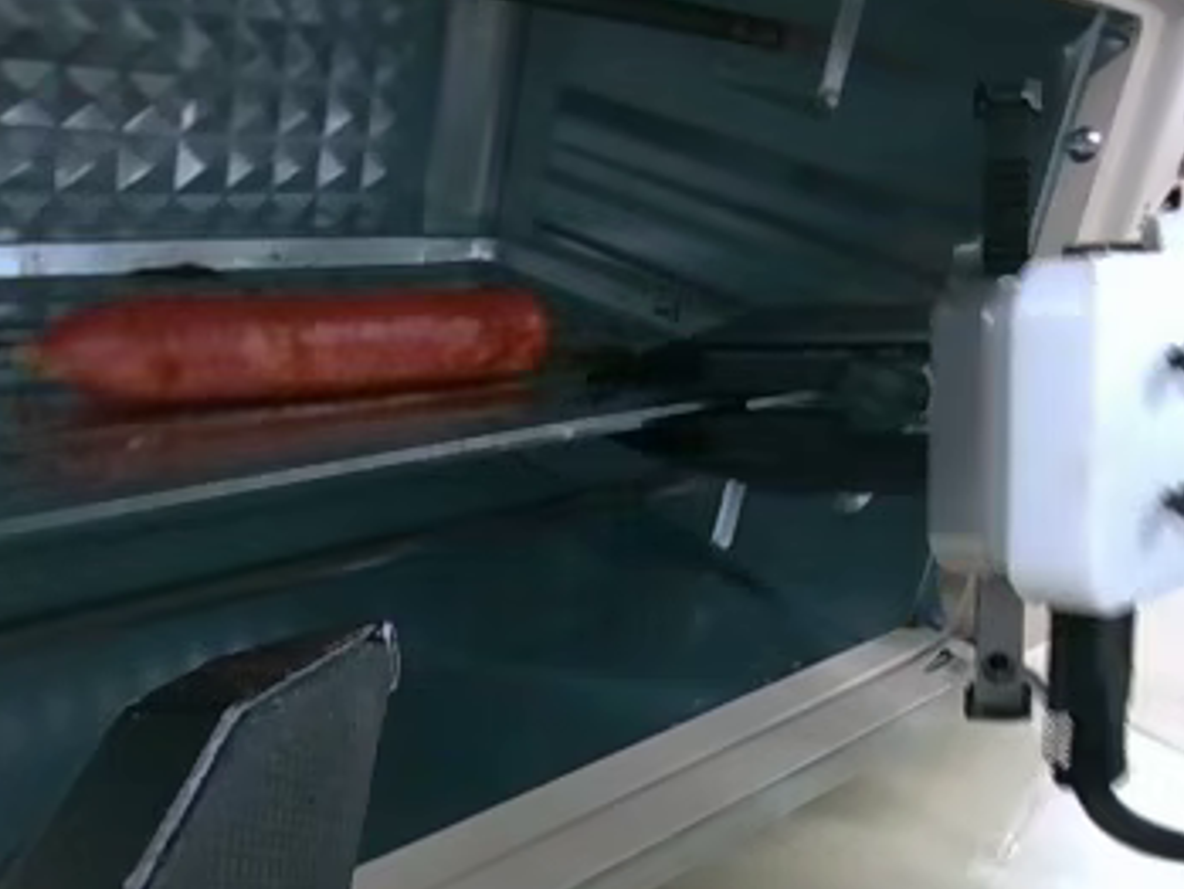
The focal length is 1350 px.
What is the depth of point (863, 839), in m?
0.295
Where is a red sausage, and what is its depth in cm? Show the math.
Location: (164, 347)
Edge pixels: (32, 354), (547, 341)
Size in pixels = √((547 − 32)² + (354 − 341)²) = 515 px
Real size ≈ 10.7 cm
Depth = focal length × real size ÷ size in pixels = 1350 × 10.7 ÷ 515 = 28.0 cm
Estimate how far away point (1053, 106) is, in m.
0.289
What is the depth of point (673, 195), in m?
0.386
